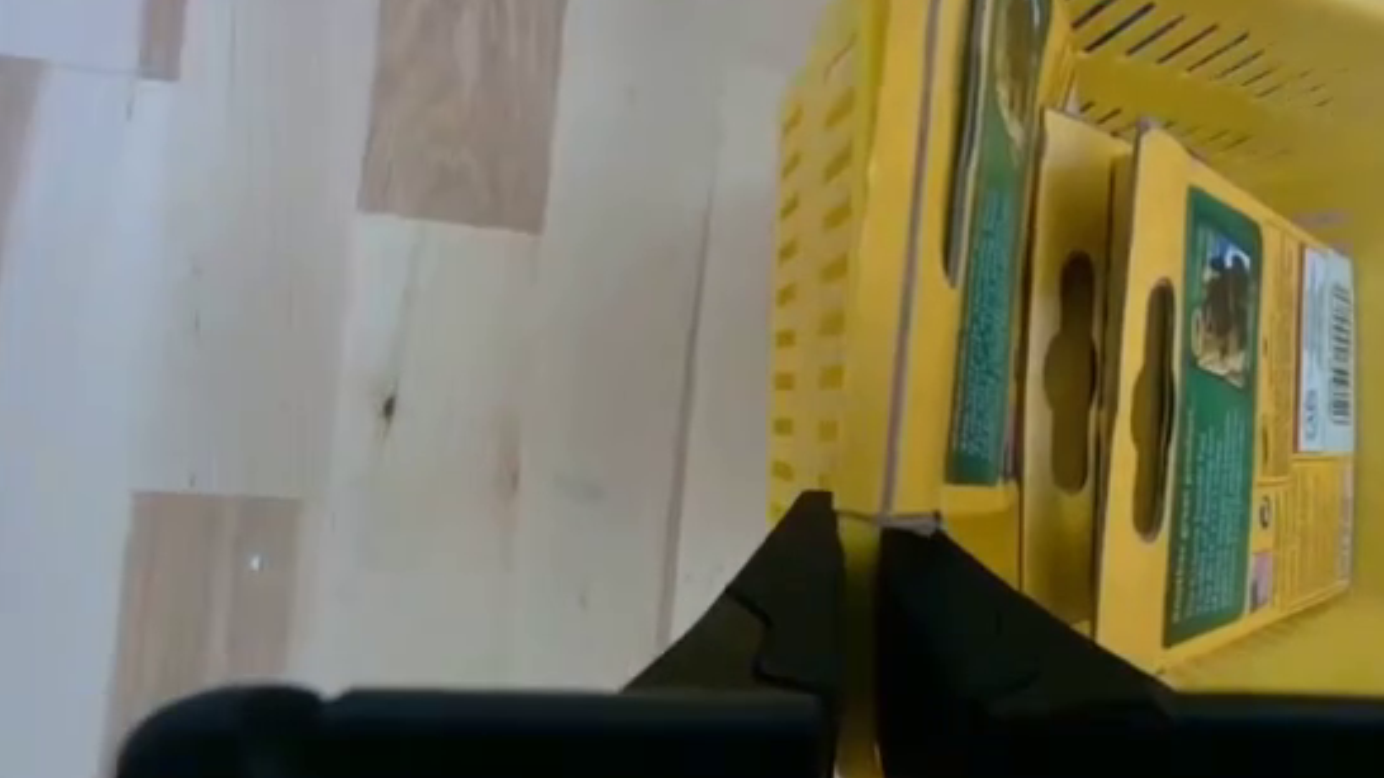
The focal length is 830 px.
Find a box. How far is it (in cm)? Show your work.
Pixel: (1230, 401)
Endpoints: (1221, 645), (1239, 189)
Span in pixels = √((1239 − 1221)² + (645 − 189)²) = 456 px
Actual span ≈ 9.8 cm
Depth = focal length × actual span ÷ span in pixels = 830 × 9.8 ÷ 456 = 17.8 cm
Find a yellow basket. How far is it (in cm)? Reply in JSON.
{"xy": [1370, 110], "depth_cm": 18.9}
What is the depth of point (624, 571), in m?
0.219
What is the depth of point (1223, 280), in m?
0.171
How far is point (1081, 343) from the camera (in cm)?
15.0
